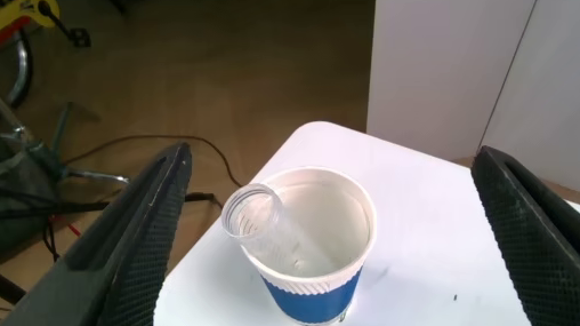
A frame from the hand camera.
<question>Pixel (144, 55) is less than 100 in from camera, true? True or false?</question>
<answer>true</answer>
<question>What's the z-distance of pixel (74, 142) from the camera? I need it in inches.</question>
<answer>66.3 in</answer>
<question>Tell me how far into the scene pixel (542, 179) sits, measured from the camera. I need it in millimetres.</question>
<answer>1164 mm</answer>
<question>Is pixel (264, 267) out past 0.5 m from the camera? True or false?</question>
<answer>false</answer>
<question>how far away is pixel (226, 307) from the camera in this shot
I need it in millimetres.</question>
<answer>272 mm</answer>
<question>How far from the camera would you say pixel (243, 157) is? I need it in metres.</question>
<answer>1.498 m</answer>
